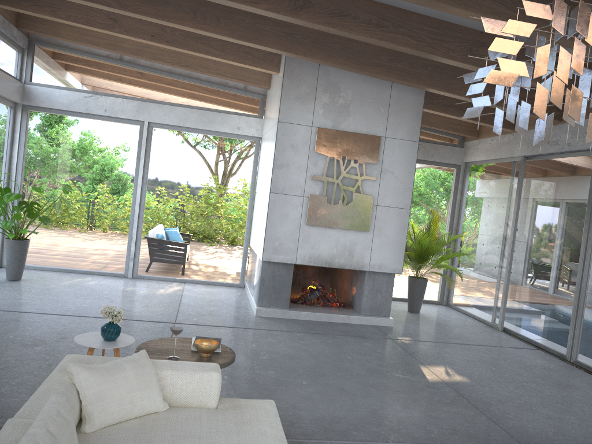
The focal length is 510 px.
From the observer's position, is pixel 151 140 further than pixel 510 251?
Yes

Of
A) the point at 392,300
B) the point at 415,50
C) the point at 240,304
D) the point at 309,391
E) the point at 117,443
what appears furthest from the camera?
the point at 392,300

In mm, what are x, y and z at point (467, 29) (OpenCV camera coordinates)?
(1829, -2050, 5452)

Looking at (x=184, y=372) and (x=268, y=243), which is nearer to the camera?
(x=184, y=372)

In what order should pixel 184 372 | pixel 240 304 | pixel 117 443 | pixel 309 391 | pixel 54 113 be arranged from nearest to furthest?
pixel 117 443 < pixel 184 372 < pixel 309 391 < pixel 240 304 < pixel 54 113

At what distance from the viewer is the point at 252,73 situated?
331 inches

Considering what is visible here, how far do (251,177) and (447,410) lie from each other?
5.64m

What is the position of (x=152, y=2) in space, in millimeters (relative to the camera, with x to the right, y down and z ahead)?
(-1685, -2573, 6013)

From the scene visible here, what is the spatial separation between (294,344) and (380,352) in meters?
1.01

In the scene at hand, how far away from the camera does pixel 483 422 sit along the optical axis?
13.9ft

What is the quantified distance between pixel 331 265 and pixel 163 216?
3.33 m

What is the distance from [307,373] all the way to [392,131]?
12.4ft

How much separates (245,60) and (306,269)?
384cm

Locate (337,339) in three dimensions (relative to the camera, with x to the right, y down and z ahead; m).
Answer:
(0.51, 1.45, 6.36)

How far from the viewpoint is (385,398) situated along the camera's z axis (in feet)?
14.8

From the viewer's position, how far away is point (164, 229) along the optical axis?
350 inches

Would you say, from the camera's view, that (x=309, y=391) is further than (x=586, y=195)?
No

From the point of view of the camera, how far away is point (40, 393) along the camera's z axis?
2585 mm

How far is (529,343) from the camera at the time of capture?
7334 millimetres

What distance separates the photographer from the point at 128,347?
5091 mm

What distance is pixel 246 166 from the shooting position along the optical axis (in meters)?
9.05

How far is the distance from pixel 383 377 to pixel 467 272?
4.70 metres

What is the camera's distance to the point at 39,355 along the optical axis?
457cm
